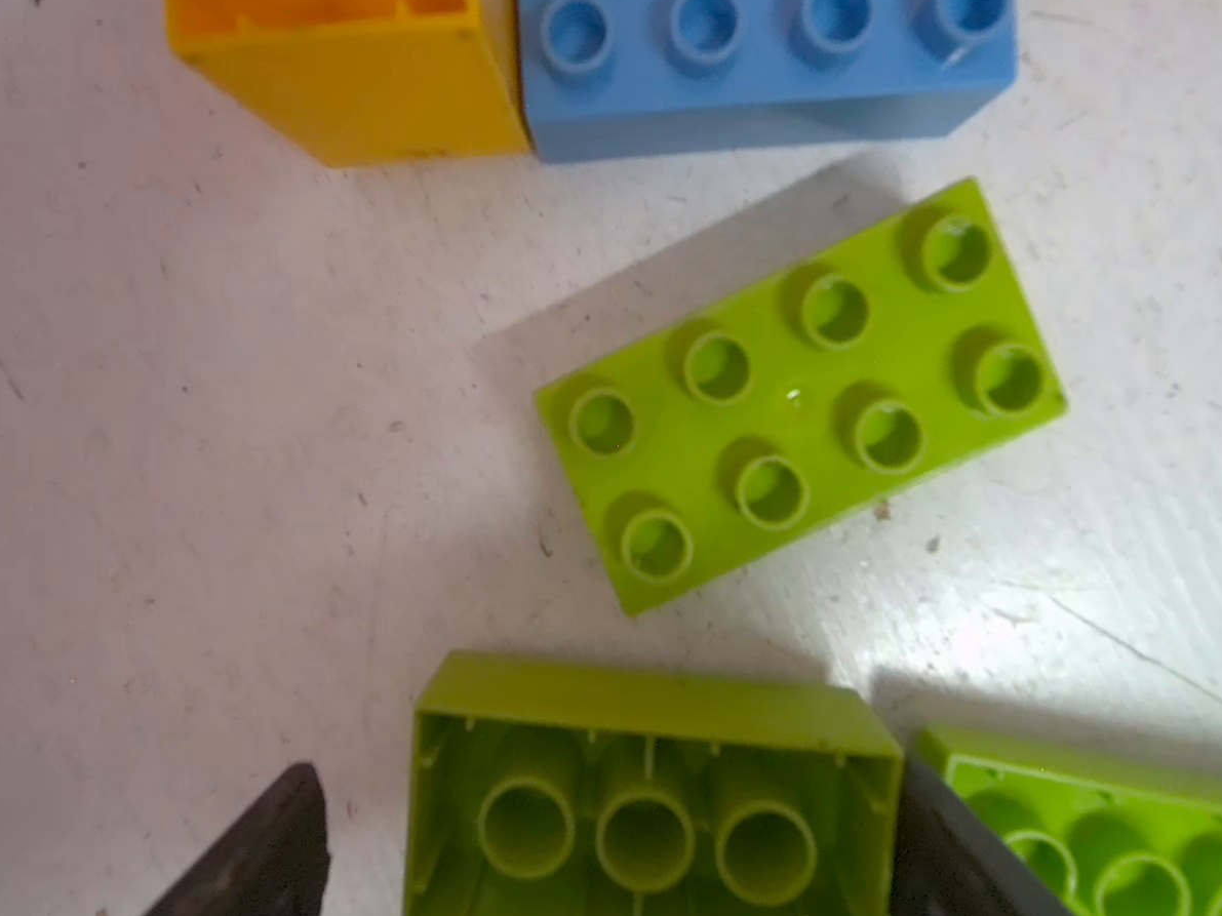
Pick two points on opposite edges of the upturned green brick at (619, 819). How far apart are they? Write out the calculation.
Actual span: about 6.2 cm
Edges: (410, 800), (892, 845)
Span in pixels = sqrt((892 - 410)^2 + (845 - 800)^2) = 484 px
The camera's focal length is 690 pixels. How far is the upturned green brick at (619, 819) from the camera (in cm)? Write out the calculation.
Distance = focal length * actual span / span in pixels = 690 * 6.2 / 484 = 8.8 cm
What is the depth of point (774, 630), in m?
0.112
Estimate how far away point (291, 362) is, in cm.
11.3
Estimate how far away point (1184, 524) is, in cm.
10.8
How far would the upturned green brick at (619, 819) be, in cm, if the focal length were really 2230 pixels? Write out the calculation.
Distance = focal length * actual span / span in pixels = 2230 * 6.2 / 484 = 28.6 cm
